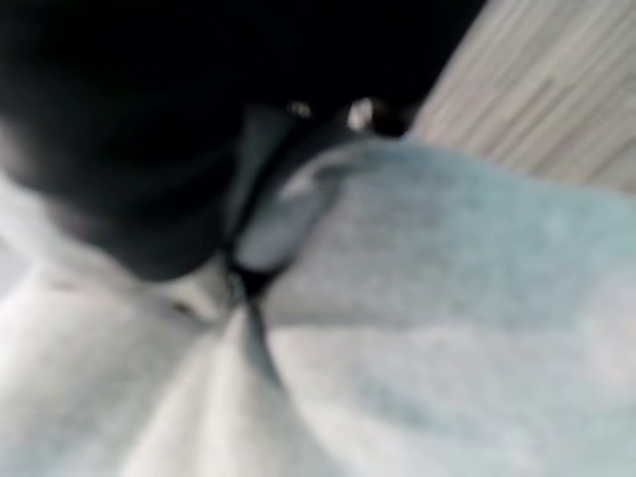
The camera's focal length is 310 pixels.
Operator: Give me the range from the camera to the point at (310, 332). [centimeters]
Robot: 7.7 centimeters
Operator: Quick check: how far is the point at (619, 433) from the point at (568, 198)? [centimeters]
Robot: 5.0 centimeters
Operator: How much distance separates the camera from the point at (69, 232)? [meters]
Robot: 0.062 meters
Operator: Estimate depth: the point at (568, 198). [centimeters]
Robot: 7.2 centimeters
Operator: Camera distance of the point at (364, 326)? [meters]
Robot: 0.074 meters
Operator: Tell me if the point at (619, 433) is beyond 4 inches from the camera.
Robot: no
